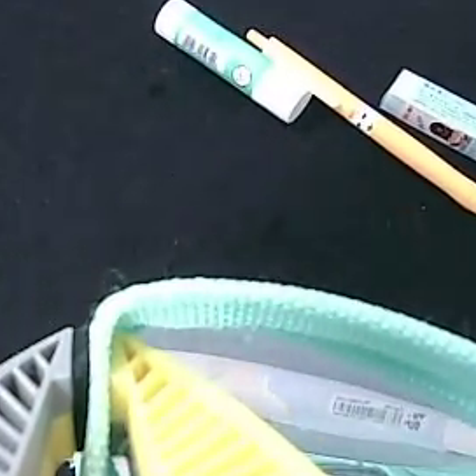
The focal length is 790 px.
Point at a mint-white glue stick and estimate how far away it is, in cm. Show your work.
Pixel: (233, 60)
Edge pixels: (159, 9), (303, 108)
Size in the image = √((303 - 159)² + (108 - 9)²) = 175 px
Actual size ≈ 6.7 cm
Distance = focal length · actual size / size in the image = 790 · 6.7 / 175 = 30.2 cm
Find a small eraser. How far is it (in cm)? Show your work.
Pixel: (448, 118)
Edge pixels: (440, 142), (463, 98)
Size in the image = √((463 - 440)² + (142 - 98)²) = 50 px
Actual size ≈ 1.8 cm
Distance = focal length · actual size / size in the image = 790 · 1.8 / 50 = 28.4 cm
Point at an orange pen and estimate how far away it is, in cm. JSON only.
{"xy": [378, 133], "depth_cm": 29.9}
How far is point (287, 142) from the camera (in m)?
0.300
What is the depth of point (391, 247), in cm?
29.0
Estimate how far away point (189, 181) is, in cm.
29.7
